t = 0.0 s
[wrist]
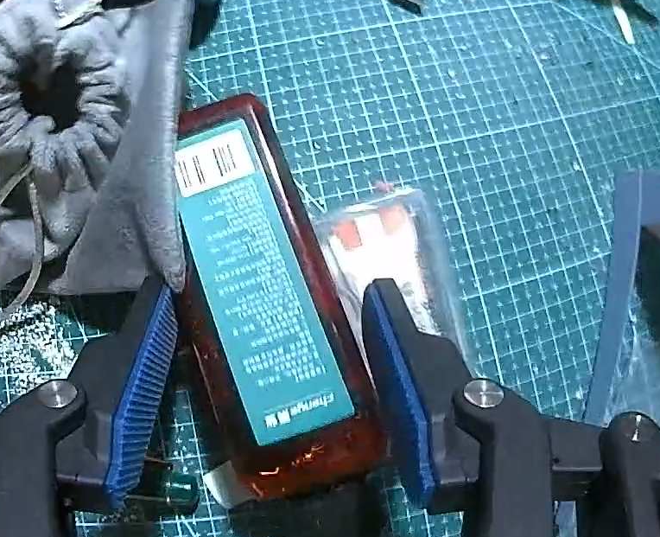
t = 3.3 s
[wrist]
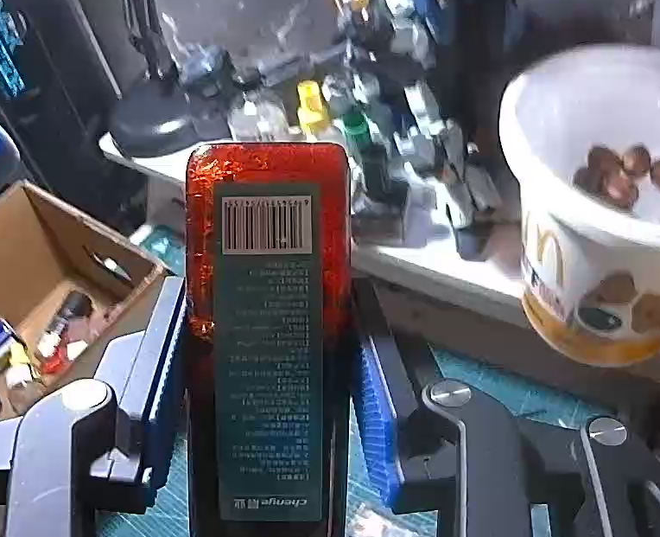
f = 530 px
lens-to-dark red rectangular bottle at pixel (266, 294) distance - 10 centimeters
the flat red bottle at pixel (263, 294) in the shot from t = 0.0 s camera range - 12 centimeters
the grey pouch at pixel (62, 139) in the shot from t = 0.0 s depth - 12 centimeters
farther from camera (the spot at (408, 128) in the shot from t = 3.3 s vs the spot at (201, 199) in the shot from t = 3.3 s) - The spot at (408, 128) in the shot from t = 3.3 s
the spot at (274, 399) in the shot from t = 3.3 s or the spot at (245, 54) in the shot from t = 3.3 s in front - The spot at (274, 399) in the shot from t = 3.3 s
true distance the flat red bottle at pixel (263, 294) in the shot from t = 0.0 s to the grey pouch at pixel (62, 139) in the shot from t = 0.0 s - 6 centimeters
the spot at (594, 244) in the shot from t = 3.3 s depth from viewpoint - 24 centimeters
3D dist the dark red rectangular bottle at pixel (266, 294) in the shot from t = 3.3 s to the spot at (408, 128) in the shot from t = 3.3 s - 30 centimeters
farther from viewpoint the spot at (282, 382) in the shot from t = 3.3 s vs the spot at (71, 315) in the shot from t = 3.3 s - The spot at (71, 315) in the shot from t = 3.3 s
